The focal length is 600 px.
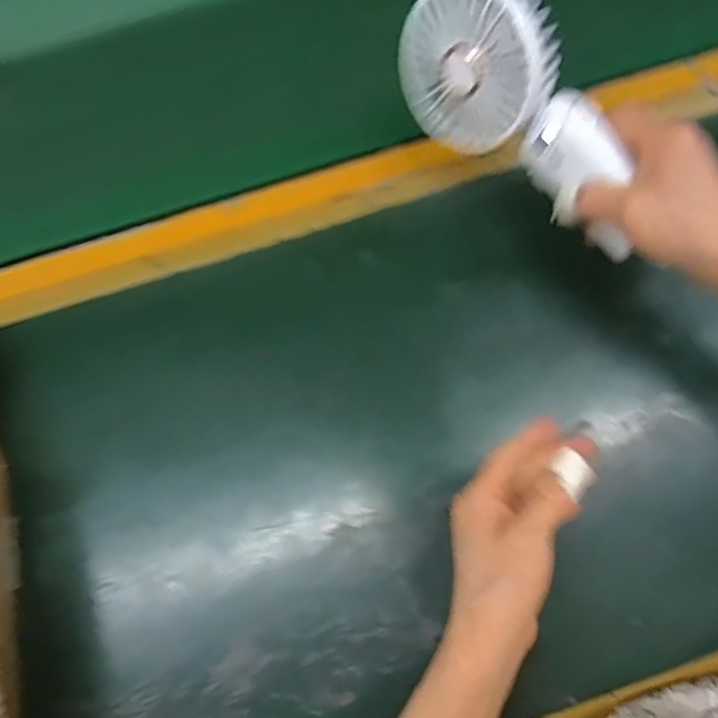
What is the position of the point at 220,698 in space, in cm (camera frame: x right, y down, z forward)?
(-8.0, 20.7, 37.4)

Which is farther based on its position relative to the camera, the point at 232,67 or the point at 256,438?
the point at 232,67

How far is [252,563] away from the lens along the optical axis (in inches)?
15.27

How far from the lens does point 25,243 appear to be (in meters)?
0.617

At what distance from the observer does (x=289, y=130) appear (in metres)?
0.706

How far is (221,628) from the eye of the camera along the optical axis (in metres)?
0.386

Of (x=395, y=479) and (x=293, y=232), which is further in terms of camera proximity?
(x=293, y=232)

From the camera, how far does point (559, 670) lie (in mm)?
360

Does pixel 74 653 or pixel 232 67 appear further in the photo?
pixel 232 67

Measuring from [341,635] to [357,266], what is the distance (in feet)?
0.787

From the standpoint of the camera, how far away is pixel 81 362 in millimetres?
420

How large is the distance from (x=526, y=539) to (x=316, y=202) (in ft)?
0.904

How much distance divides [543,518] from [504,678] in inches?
3.28

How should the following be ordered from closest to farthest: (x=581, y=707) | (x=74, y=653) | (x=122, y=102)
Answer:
(x=581, y=707), (x=74, y=653), (x=122, y=102)

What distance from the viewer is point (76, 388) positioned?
420 mm

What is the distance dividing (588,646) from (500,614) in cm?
12.8

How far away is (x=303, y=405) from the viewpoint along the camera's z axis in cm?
40.9

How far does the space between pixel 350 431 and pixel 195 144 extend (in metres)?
0.420

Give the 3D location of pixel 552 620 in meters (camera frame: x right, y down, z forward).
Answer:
(0.128, 0.172, 0.368)

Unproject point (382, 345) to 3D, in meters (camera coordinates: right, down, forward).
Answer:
(0.020, -0.009, 0.415)

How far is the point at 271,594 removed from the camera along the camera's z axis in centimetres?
38.1

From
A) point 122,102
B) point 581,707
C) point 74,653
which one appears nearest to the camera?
point 581,707

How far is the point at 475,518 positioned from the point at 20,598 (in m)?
0.290
